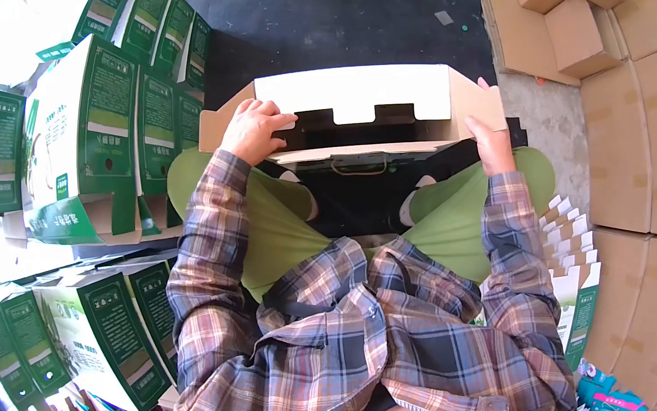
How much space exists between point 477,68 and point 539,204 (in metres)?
0.610

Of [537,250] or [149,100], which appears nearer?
[537,250]

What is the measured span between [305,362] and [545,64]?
1094 millimetres

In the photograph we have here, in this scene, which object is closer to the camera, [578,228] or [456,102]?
[456,102]

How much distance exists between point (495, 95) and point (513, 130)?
542mm

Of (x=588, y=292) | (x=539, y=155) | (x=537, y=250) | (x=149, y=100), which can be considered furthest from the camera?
(x=588, y=292)

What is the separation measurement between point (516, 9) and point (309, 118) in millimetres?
860

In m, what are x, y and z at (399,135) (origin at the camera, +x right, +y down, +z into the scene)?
(0.200, -0.196, 0.731)

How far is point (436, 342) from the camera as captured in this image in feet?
0.744

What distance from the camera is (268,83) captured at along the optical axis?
17.44 inches

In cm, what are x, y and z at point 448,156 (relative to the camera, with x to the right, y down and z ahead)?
(35.2, -14.1, 73.2)

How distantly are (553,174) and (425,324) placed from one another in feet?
1.146

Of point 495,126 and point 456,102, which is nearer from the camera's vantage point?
point 495,126

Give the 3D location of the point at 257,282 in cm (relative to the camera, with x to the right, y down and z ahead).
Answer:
(-13.2, 14.0, 47.2)

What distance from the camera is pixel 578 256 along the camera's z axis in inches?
24.35

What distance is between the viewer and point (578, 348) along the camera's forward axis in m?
0.577

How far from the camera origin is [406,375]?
0.595 feet

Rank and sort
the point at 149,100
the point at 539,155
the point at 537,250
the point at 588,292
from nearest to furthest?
the point at 537,250 < the point at 539,155 < the point at 149,100 < the point at 588,292

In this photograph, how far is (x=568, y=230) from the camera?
651 millimetres

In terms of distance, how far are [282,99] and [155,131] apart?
270mm

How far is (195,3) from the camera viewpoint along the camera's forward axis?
78.5 cm

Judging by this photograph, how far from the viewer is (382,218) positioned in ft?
2.857

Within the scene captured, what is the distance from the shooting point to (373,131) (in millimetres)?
733
